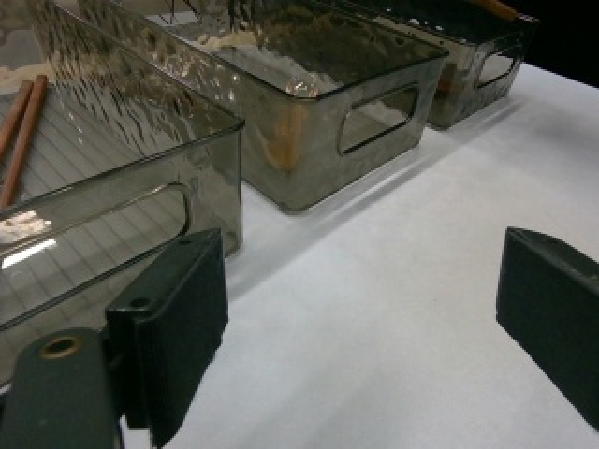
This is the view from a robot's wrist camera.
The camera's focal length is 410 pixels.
point (555, 85) range from camera (cm) = 47.7
estimated depth of point (102, 111) (cm) = 30.3
depth difference (point (452, 318) farther than point (210, 427)) (cm) = 4.4
